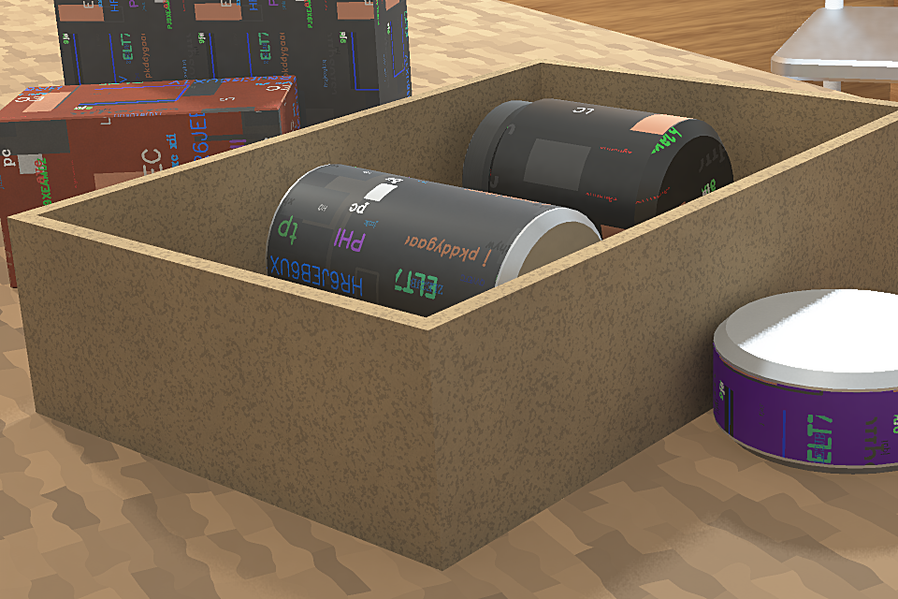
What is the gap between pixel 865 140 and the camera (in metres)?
0.632

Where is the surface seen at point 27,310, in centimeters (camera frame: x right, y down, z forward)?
(-15.0, 0.4, 59.5)

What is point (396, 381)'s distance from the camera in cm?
47.4

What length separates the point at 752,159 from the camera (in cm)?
72.2

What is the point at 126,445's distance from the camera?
0.577m

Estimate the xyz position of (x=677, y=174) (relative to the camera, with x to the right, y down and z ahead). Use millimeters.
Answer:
(92, -50, 669)

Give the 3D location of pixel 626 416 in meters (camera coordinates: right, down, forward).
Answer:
(0.058, 0.038, 0.543)

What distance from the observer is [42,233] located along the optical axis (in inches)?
22.61

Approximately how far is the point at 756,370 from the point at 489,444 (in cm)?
9.8

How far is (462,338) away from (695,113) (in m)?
0.298

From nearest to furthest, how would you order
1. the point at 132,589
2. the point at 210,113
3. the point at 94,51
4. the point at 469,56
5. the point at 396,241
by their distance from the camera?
the point at 132,589 < the point at 396,241 < the point at 210,113 < the point at 94,51 < the point at 469,56

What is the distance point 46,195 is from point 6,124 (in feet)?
0.114

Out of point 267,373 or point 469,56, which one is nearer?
point 267,373

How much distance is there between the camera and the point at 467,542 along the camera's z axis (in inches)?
19.34

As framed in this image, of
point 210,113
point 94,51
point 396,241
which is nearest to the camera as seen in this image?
point 396,241

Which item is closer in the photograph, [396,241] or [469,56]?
[396,241]

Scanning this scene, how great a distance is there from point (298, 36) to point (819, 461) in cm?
37.6

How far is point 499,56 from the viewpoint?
46.12 inches

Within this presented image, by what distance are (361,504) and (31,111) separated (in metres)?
0.316

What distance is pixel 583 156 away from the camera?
2.233ft

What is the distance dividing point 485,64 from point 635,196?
1.662ft

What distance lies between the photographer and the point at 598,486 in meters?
0.531
